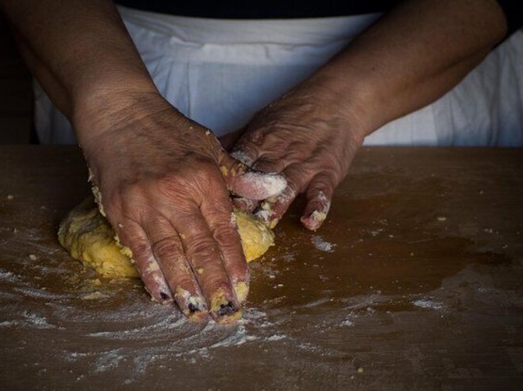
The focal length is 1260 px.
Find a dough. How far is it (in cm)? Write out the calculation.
Position in the image: (118, 256)
Endpoints: (58, 240), (273, 238)
Span in pixels = sqrt((273 - 58)^2 + (240 - 238)^2) = 215 px
Physical span ≈ 16.0 cm
Depth = focal length * physical span / span in pixels = 1260 * 16.0 / 215 = 93.8 cm
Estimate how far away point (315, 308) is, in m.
0.88
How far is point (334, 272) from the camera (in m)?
0.93
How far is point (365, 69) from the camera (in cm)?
109.7
